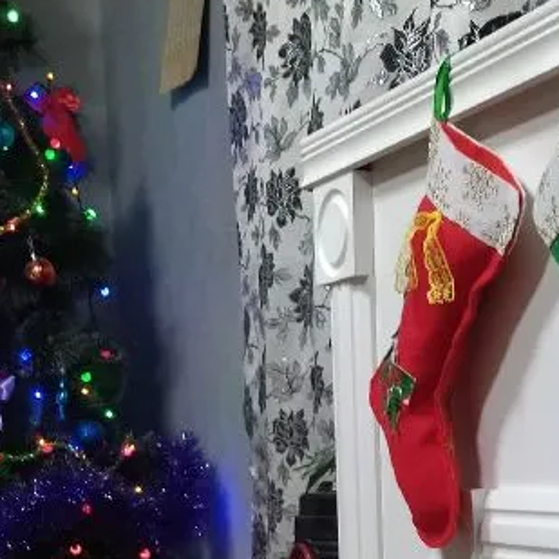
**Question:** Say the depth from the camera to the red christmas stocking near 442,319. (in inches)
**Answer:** 72.8 inches

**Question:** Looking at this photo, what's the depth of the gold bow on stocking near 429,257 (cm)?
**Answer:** 184.4 centimetres

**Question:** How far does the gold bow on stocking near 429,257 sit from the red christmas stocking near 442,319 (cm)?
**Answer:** 5.3 centimetres

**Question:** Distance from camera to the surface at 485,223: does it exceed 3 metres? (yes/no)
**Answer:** no

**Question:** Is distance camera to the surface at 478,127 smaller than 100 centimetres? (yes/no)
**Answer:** no

